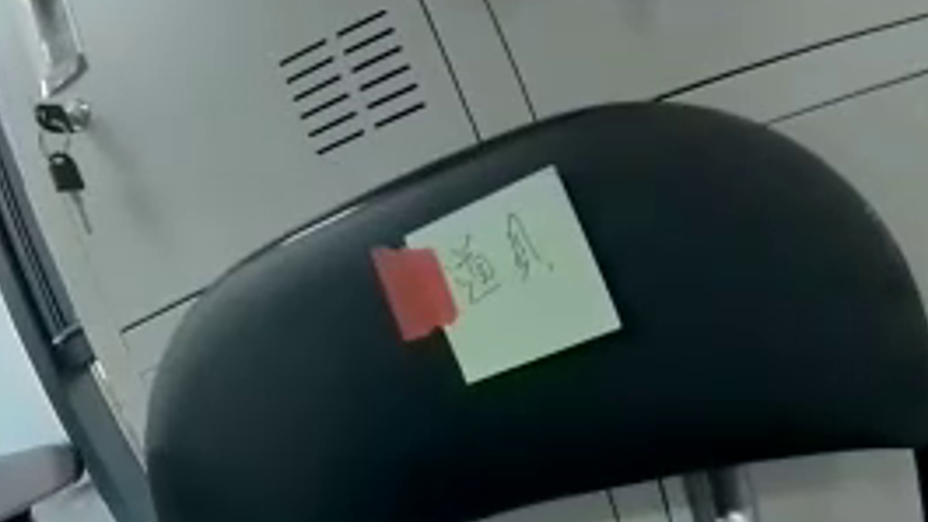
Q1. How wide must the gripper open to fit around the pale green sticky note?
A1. 6.5 cm.

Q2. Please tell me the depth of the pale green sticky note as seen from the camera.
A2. 23.1 cm.

